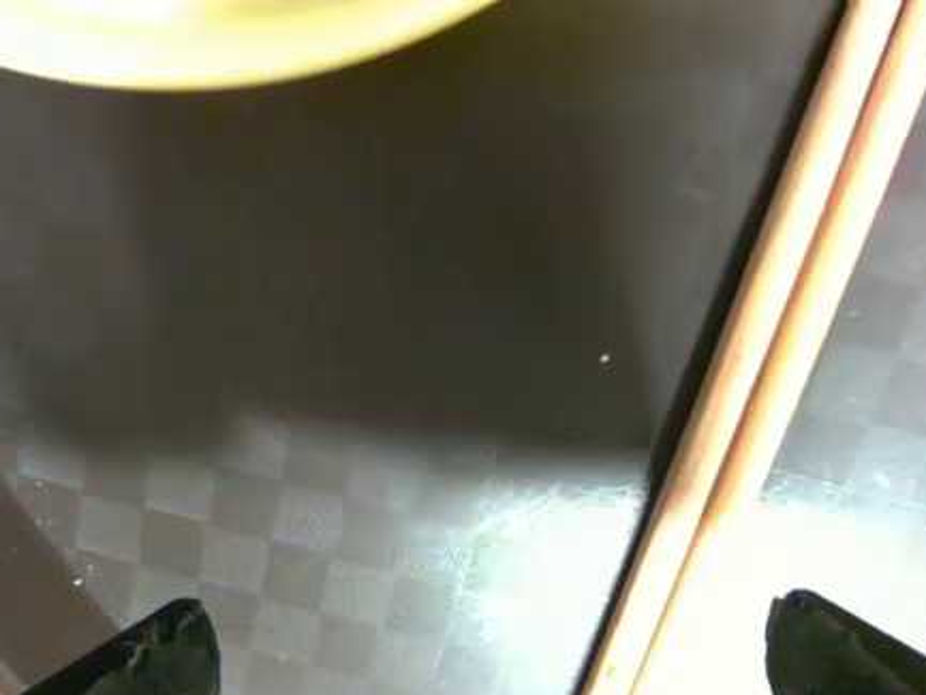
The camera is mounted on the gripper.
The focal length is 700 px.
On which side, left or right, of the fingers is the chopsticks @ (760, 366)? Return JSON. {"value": "right"}
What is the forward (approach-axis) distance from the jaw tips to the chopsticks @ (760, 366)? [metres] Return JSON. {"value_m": 0.041}
